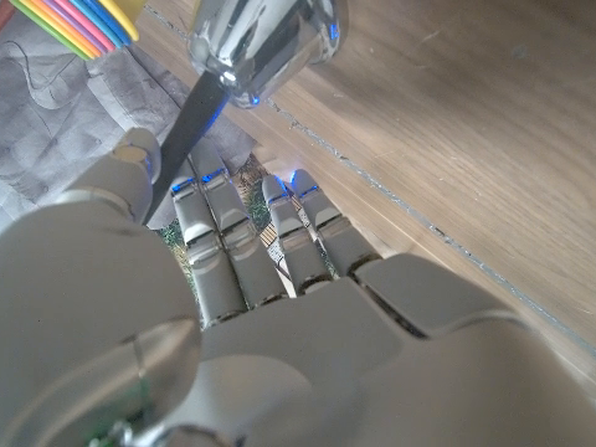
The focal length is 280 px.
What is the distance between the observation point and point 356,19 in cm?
12.1

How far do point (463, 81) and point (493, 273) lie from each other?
227 mm

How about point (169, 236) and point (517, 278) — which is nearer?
point (517, 278)

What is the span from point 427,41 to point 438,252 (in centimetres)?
27.6

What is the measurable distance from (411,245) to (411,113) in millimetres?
278

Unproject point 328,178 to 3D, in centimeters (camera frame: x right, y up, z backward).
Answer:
(4.0, 5.8, -39.9)

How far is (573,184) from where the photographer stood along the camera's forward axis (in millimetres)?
126

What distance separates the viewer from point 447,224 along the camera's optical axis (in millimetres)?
253

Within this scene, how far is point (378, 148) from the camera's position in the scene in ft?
0.705

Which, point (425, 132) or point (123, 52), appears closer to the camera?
point (425, 132)

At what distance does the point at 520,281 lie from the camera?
25.3 cm

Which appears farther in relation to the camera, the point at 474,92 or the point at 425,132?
the point at 425,132

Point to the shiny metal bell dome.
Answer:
(262, 40)

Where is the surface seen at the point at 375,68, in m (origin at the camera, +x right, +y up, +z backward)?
(0.036, 0.068, -0.141)

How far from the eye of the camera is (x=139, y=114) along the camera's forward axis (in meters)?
0.554

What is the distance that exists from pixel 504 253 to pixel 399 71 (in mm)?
166

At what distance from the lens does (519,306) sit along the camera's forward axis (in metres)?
0.315

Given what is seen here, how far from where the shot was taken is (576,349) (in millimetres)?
310
